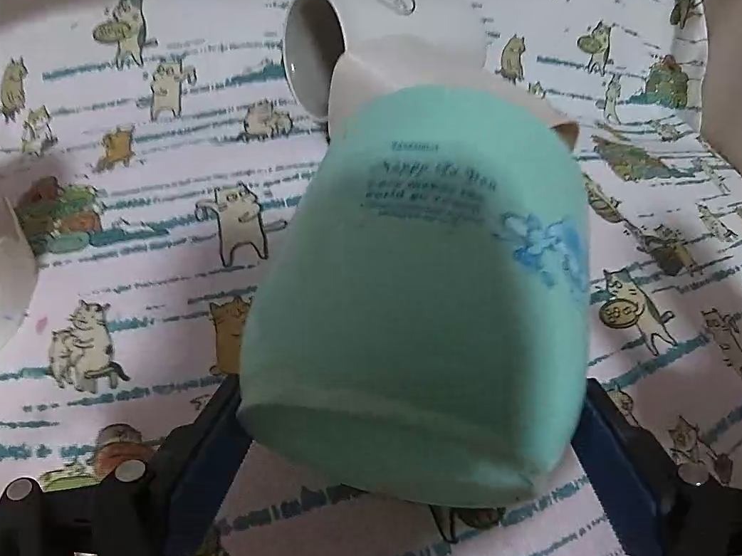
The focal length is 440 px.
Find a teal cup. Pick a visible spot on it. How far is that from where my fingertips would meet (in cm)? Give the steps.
Where the fingertips would meet: at (407, 376), depth: about 13.1 cm
Teal cup: at (416, 347), depth: about 7.3 cm
Ahead = object depth - fingertip depth = 7.3 - 13.1 = -5.8 cm
Right of the fingertips: about 0.2 cm
Down from the fingertips: about -2.0 cm
Total distance = sqrt(ahead^2 + right^2 + down^2) = sqrt((-5.8)^2 + 0.2^2 + (-2.0)^2) = 6.1 cm
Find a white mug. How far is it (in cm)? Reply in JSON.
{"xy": [325, 26], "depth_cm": 24.2}
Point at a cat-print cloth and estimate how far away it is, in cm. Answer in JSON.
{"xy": [107, 29], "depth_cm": 20.8}
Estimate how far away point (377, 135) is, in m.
0.102
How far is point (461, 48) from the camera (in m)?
0.240
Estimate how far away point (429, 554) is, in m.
0.112
